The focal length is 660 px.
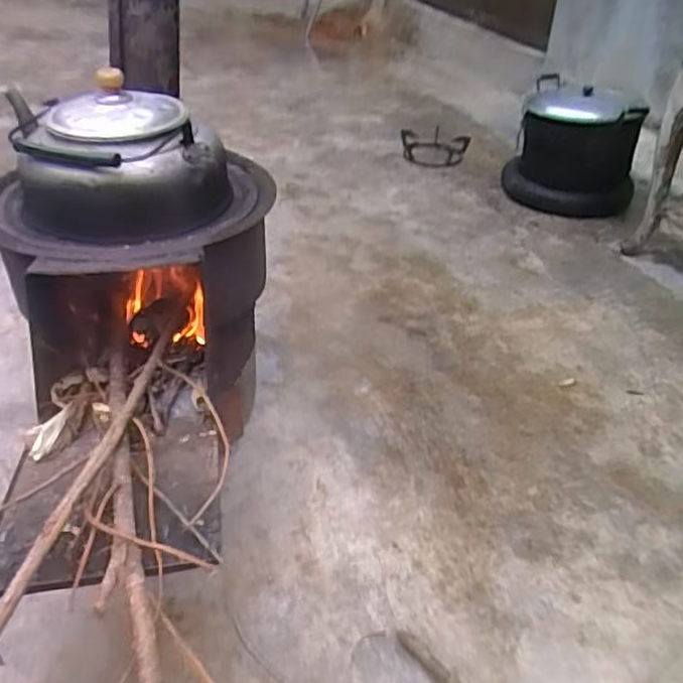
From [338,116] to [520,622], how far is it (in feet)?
6.063

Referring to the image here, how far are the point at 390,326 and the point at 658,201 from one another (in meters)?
0.674

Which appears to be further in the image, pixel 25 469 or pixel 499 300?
pixel 499 300

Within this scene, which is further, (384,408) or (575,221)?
(575,221)

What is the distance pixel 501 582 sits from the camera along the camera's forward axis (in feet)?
2.789

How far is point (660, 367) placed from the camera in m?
1.207

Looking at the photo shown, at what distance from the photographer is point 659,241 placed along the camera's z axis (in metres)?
1.535

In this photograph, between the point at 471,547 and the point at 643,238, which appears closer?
the point at 471,547

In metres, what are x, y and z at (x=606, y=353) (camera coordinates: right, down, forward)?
(0.502, 0.022, 1.239)

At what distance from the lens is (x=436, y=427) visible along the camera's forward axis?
1076mm

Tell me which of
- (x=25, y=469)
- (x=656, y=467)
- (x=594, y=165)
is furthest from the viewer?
(x=594, y=165)

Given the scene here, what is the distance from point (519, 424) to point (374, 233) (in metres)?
0.699

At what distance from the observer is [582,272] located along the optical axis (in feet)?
4.920

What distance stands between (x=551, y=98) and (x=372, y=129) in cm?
67.0

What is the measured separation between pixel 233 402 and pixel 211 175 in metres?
0.329

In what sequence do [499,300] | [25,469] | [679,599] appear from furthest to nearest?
[499,300] → [679,599] → [25,469]

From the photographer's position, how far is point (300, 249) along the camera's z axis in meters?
1.569

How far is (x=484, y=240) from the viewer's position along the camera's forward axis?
1.598 m

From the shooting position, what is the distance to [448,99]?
2591 millimetres

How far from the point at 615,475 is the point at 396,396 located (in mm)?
366

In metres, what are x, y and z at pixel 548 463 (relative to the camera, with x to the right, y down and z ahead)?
(0.320, 0.189, 1.014)

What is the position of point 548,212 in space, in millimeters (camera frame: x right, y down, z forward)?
(539, -337, 1705)

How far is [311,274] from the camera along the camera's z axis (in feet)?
4.728
